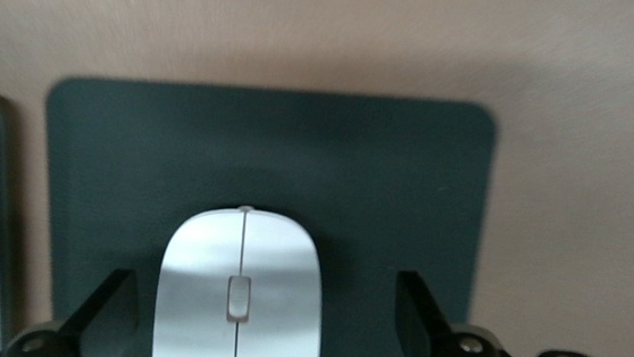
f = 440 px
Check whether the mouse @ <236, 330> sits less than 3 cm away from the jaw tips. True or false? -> True.
